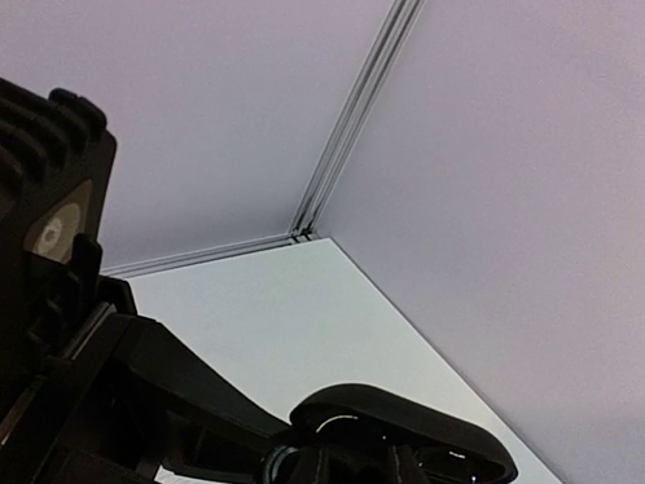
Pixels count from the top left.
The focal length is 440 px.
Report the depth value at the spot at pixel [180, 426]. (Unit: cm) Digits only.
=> 13.1
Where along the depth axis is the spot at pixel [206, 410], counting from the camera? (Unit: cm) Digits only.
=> 11.4
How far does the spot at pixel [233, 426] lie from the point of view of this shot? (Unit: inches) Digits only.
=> 4.5
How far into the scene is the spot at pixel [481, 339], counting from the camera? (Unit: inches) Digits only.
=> 24.9
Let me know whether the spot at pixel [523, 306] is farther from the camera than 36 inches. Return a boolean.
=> False
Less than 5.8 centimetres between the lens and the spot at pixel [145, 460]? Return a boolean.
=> False
